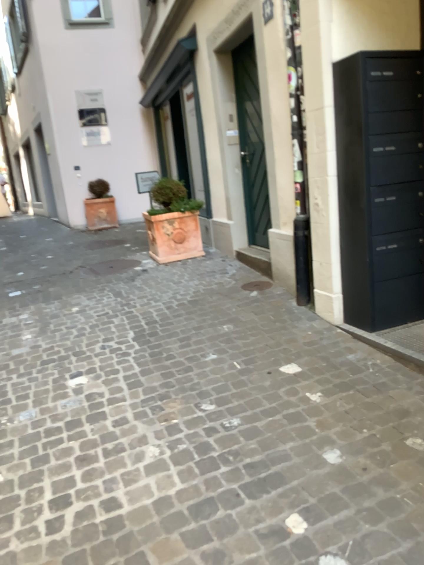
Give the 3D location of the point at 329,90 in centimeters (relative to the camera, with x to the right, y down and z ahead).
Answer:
(72, -118, 286)

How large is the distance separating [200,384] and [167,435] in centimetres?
48

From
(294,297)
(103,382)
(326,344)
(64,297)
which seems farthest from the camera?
(64,297)

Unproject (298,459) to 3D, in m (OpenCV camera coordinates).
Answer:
(0.36, 0.76, 1.97)

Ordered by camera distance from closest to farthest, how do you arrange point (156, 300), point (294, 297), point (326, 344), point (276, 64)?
point (326, 344) < point (276, 64) < point (294, 297) < point (156, 300)

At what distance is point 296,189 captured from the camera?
3494 mm

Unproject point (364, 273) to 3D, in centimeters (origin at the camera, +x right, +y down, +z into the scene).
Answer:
(97, -5, 296)

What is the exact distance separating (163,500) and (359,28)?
9.46 feet

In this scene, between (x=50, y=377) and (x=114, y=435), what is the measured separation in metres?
0.82

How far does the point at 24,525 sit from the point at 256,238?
3601 millimetres

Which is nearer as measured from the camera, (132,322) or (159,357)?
(159,357)

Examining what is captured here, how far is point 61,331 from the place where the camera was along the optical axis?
3.59m

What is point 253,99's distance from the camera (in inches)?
181

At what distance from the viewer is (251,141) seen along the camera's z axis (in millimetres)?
4797

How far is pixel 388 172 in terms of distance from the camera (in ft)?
9.32

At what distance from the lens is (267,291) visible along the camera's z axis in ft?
13.0

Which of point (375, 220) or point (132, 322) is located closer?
point (375, 220)

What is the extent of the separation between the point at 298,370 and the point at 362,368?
0.36 meters

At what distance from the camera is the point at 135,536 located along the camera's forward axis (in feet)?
5.49

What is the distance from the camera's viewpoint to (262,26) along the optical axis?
11.2ft

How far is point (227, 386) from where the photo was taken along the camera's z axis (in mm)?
2609

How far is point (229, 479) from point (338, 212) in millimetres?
1838

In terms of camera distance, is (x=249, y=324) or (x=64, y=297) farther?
(x=64, y=297)
